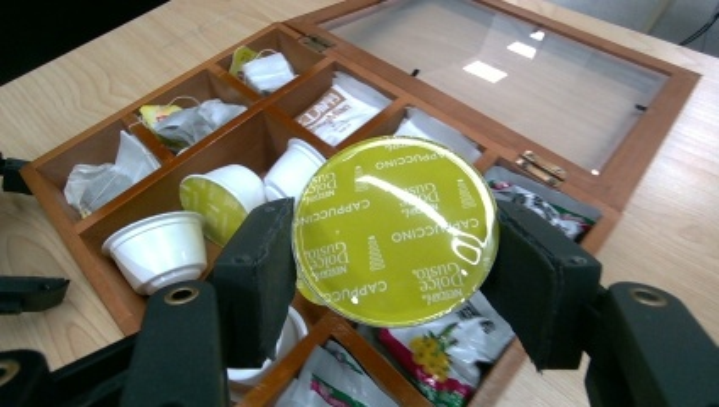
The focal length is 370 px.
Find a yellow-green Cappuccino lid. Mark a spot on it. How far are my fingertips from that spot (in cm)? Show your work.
Where the fingertips would meet: at (387, 224), depth ≈ 11.2 cm
Yellow-green Cappuccino lid: at (395, 228), depth ≈ 8.5 cm
Forward = object depth - fingertip depth = 8.5 - 11.2 = -2.7 cm
Right of the fingertips ≈ 0.0 cm
Down from the fingertips ≈ -0.1 cm
Total distance = √(forward² + right² + down²) = √((-2.7)² + 0.0² + (-0.1)²) = 2.7 cm
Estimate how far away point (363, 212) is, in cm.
8.7
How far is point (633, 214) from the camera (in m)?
0.232
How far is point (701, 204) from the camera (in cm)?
23.4
